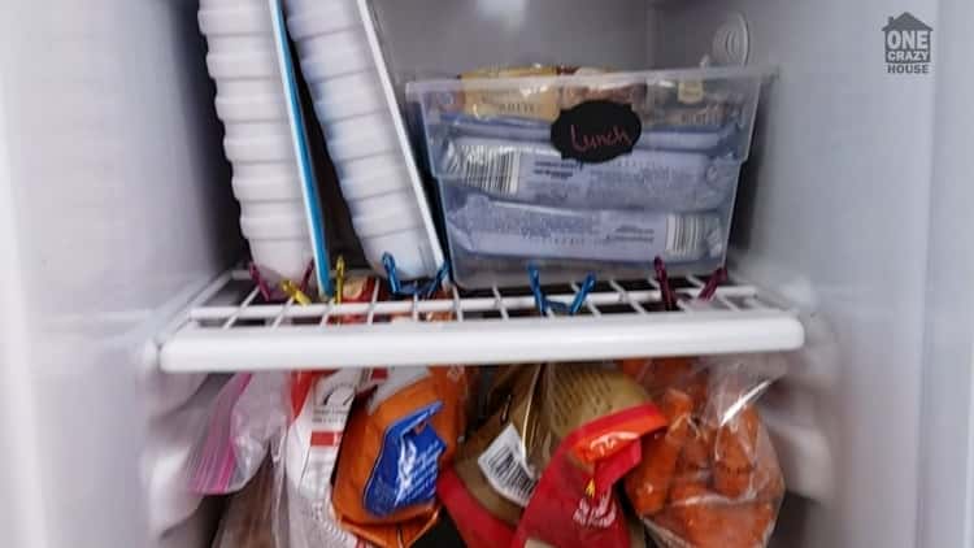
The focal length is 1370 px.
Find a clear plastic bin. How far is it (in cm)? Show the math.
Position in the image: (586, 169)
Edges: (438, 182), (744, 159)
Size in pixels = √((744 − 438)² + (182 − 159)²) = 307 px
Physical size ≈ 17.8 cm
Distance from the camera = focal length × physical size / size in pixels = 1370 × 17.8 / 307 = 79.4 cm
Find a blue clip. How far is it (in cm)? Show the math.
Position in the image: (557, 304)
Edges: (531, 290), (587, 298)
Size in pixels = √((587 − 531)² + (298 − 290)²) = 57 px
Physical size ≈ 3.1 cm
Distance from the camera = focal length × physical size / size in pixels = 1370 × 3.1 / 57 = 74.5 cm
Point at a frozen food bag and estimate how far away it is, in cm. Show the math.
Position in the image: (590, 179)
Edges: (437, 166), (735, 185)
Size in pixels = √((735 − 437)² + (185 − 166)²) = 299 px
Physical size ≈ 17.3 cm
Distance from the camera = focal length × physical size / size in pixels = 1370 × 17.3 / 299 = 79.3 cm
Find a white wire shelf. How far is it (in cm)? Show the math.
Position in the image: (474, 327)
Edges: (162, 338), (796, 322)
Size in pixels = √((796 − 162)² + (338 − 322)²) = 634 px
Physical size ≈ 32.6 cm
Distance from the camera = focal length × physical size / size in pixels = 1370 × 32.6 / 634 = 70.4 cm
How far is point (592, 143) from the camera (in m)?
0.782
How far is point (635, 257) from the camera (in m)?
0.809
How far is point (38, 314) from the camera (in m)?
0.573
